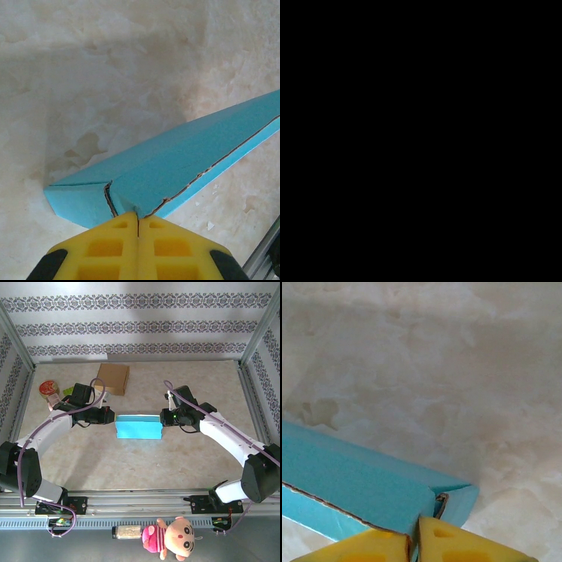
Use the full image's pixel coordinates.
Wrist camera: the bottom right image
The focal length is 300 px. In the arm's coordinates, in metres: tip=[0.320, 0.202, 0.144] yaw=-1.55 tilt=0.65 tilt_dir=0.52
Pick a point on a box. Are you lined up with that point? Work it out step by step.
Box: at (322, 463)
Spot straight below the gripper: (472, 490)
Gap right in the picture ≈ -0.036 m
Gap up in the picture ≈ 0.022 m
Picture right, in the arm's axes = (cos(yaw), sin(yaw)) = (cos(-1.55), sin(-1.55)) = (0.021, -1.000)
Picture up, in the arm's axes = (-sin(yaw), cos(yaw)) = (1.000, 0.021)
Move = gap right × picture right + gap up × picture up = -0.036 × (0.021, -1.000) + 0.022 × (1.000, 0.021) = (0.021, 0.036) m
Goal = tip + move = (0.320, 0.202) + (0.021, 0.036) = (0.341, 0.238) m
Length of the move = √(0.021² + 0.036²) = 0.042 m
Lined up (within 0.02 m)? 0.042 ≥ 0.02, so no
